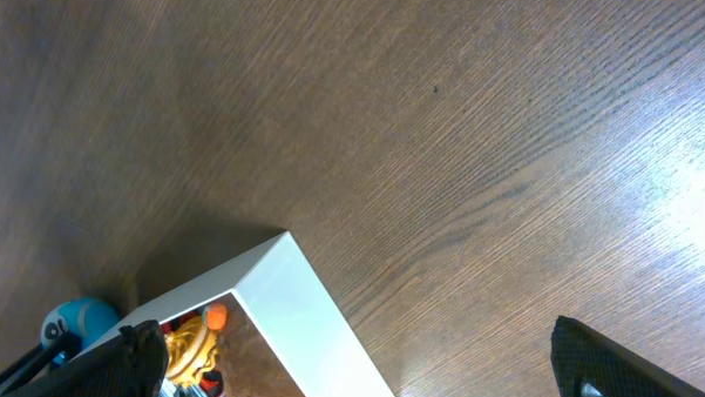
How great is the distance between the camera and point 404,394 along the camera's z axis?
335mm

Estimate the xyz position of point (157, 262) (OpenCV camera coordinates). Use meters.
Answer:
(-0.179, 0.059, 0.347)

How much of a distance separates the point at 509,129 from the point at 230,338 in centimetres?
24.7

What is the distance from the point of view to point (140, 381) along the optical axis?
84 millimetres

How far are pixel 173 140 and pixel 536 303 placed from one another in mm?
311

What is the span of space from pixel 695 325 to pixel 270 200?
32.2 cm

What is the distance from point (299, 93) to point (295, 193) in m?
0.08

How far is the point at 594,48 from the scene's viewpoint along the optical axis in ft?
0.75

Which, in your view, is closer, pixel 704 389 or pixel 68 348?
pixel 704 389

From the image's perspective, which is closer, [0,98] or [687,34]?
[687,34]

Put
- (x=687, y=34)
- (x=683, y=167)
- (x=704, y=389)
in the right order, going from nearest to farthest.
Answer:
(x=687, y=34) → (x=683, y=167) → (x=704, y=389)

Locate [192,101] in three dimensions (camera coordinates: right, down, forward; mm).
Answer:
(-123, -75, 293)

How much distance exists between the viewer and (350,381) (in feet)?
0.91

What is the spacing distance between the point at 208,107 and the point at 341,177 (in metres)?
0.12

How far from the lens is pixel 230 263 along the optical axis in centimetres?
30.7

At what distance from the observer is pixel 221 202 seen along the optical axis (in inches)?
12.37

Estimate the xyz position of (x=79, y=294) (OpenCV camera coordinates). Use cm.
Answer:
(-27.8, 9.7, 38.0)

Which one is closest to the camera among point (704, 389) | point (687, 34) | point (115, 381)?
point (115, 381)

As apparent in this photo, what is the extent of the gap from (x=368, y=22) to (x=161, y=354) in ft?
0.75

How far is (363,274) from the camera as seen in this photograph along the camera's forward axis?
30.8cm

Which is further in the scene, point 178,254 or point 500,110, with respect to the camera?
point 178,254

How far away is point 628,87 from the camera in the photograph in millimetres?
232

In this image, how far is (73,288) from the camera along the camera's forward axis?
0.38 m
